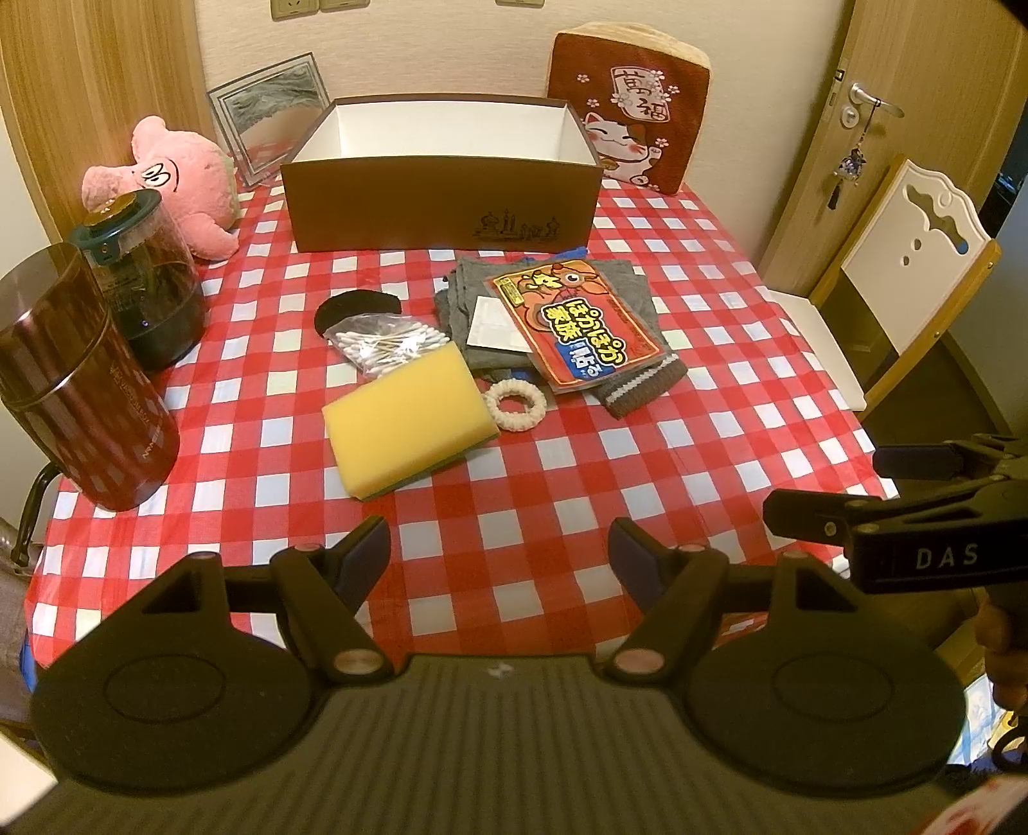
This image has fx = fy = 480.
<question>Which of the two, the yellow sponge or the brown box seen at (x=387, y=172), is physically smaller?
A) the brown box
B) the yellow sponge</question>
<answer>B</answer>
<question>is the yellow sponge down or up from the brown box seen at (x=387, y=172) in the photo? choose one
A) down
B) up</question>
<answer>A</answer>
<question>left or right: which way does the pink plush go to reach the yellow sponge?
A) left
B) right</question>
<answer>B</answer>
